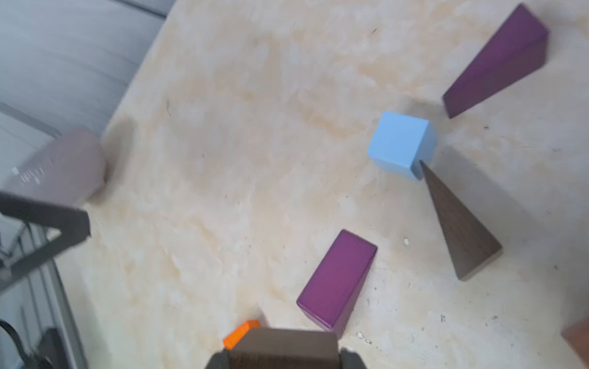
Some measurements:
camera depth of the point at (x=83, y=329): 387 millimeters
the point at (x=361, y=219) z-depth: 234 millimeters
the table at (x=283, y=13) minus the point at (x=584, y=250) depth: 160 millimeters
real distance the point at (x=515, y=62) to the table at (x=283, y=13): 222 millimeters
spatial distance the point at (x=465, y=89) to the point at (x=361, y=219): 101 millimeters
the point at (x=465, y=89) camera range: 189 millimeters
